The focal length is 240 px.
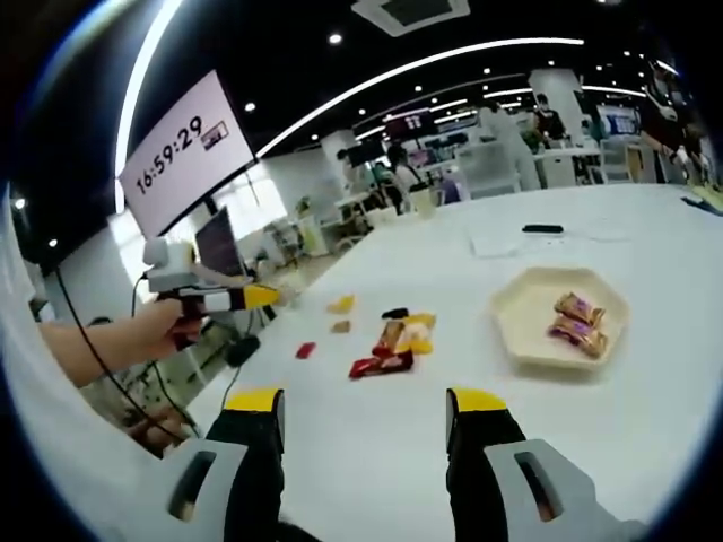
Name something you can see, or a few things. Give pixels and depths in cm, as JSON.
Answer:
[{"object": "tray", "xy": [529, 339], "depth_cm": 25.3}]

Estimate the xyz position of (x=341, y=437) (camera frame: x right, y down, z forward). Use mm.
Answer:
(-29, 188, 240)

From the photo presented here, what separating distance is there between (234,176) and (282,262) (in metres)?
3.950

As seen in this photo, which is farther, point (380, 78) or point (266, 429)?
point (380, 78)

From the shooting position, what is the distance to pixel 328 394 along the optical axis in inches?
12.41

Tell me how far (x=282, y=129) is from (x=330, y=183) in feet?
5.786

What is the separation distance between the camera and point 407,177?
2.014 m

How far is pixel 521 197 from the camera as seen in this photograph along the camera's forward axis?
2.589 feet

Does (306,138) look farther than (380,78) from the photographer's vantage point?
Yes

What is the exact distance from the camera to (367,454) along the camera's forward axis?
210mm

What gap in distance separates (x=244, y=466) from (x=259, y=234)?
4.841 metres

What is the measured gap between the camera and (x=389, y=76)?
274.1cm

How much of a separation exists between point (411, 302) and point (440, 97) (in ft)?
19.523

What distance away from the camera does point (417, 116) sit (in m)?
2.313

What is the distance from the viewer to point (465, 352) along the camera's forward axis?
291mm

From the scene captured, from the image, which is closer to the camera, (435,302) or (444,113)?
(435,302)

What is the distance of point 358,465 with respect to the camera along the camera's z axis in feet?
0.653

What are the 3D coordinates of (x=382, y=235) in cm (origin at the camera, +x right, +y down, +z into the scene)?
(6.9, -18.3, 96.9)
